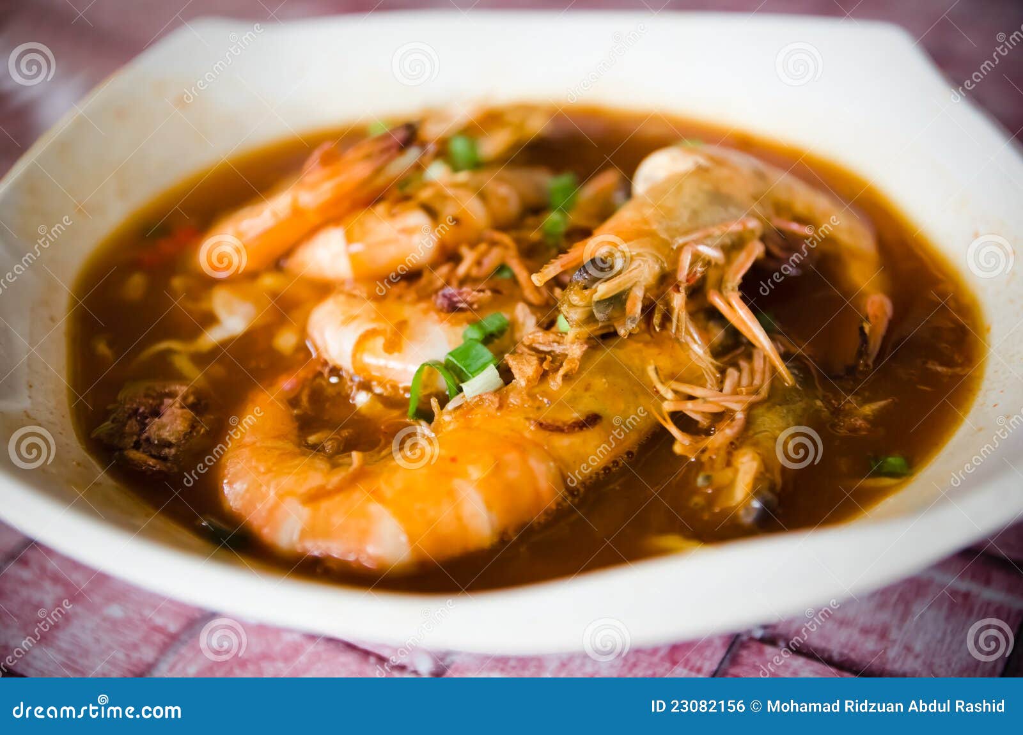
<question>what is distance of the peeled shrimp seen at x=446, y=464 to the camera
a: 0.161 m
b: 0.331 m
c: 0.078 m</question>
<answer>a: 0.161 m</answer>
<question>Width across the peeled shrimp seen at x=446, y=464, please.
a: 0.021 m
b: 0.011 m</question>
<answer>a: 0.021 m</answer>
